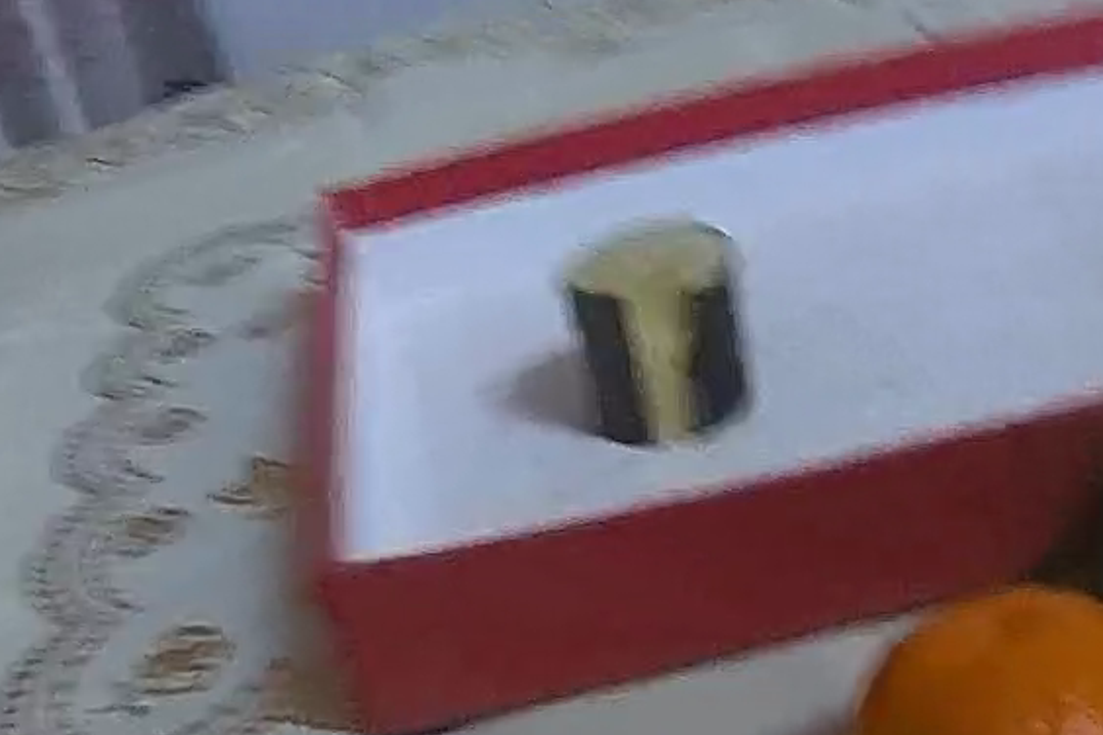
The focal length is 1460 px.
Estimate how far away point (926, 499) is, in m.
0.221
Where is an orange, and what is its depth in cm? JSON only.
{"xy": [1025, 714], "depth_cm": 16.8}
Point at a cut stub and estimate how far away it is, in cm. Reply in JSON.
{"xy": [656, 298], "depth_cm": 27.8}
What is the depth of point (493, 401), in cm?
32.5
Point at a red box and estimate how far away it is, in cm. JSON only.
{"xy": [472, 624], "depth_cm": 22.4}
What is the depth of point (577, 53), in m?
0.580
